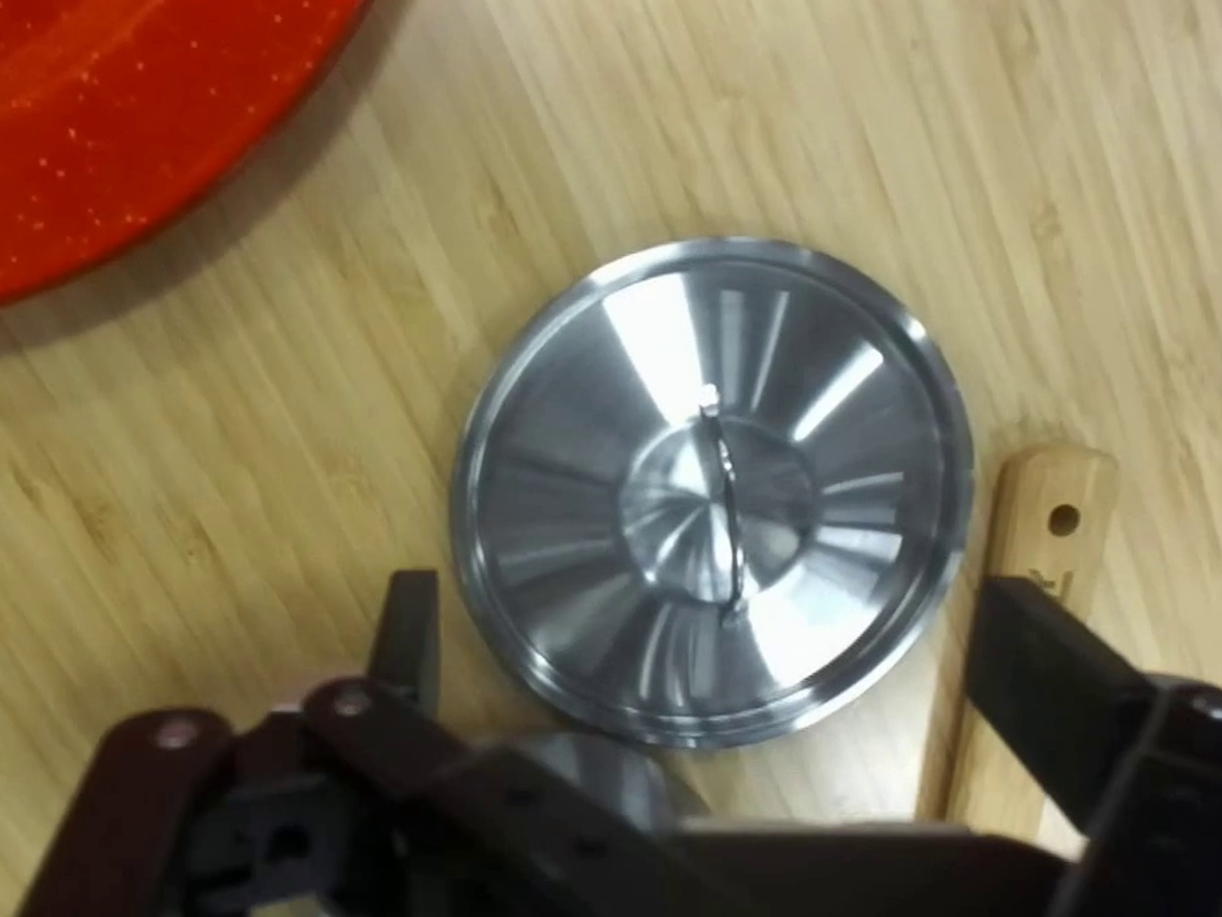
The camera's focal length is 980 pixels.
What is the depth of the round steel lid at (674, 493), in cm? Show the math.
True span ≈ 12.2 cm
Edge pixels: (452, 493), (972, 493)
Span in the image = 972 - 452 = 520 px
Distance = focal length × true span / span in the image = 980 × 12.2 / 520 = 23.0 cm
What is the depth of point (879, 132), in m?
0.216
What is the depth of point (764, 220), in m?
0.219
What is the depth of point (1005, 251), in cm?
22.4
